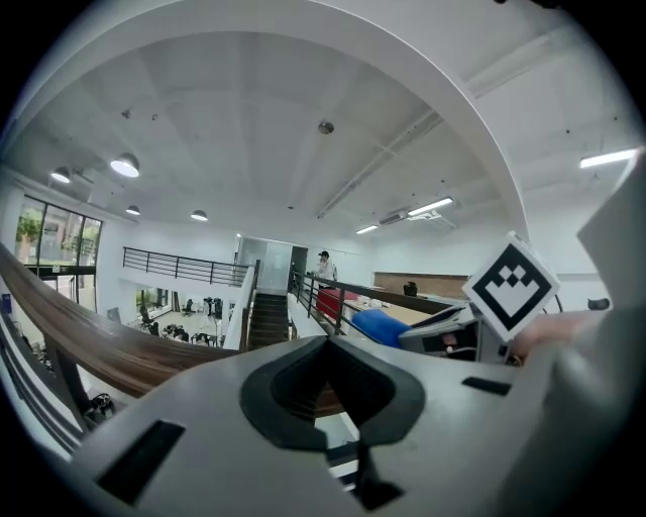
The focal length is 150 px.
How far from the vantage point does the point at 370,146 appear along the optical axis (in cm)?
252.1

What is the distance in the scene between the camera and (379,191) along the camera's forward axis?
388.2cm

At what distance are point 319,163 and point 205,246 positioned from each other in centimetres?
532.5

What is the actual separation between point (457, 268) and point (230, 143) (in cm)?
660.7

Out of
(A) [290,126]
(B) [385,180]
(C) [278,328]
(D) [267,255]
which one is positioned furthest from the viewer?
(D) [267,255]

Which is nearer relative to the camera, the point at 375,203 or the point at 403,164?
the point at 403,164

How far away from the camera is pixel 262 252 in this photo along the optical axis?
7388 mm

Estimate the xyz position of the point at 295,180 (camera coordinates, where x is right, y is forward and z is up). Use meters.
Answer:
(-0.885, 4.114, 2.305)

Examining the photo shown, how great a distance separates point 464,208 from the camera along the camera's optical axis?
319.1cm

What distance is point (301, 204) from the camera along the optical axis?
574.6 cm

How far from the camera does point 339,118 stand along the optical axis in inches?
79.32

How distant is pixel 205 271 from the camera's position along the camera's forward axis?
498.8 cm

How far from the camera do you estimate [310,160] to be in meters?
3.217

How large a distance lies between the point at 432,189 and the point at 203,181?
6.835 metres

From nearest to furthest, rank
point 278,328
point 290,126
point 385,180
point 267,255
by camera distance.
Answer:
point 290,126 → point 385,180 → point 278,328 → point 267,255

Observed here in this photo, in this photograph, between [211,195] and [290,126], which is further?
[211,195]

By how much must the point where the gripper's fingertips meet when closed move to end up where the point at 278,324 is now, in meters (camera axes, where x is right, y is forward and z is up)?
(-1.559, 4.533, -2.083)

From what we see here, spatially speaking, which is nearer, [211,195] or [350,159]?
[350,159]

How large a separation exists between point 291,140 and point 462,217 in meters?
4.852

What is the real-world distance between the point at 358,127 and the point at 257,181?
3.413 metres

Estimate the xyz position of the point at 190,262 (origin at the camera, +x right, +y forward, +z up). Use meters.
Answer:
(-5.239, 4.780, -0.107)

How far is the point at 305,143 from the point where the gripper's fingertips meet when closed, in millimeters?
3609

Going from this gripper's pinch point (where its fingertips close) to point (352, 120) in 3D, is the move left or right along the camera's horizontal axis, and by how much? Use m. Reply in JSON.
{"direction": "right", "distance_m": 0.444}

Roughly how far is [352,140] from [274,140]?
1631 millimetres

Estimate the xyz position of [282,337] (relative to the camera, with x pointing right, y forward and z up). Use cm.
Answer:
(-133.7, 430.1, -241.6)

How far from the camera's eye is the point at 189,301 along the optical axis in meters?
7.973

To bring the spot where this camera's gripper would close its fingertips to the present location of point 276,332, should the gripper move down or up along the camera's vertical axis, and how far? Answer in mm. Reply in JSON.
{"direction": "down", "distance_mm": 2242}
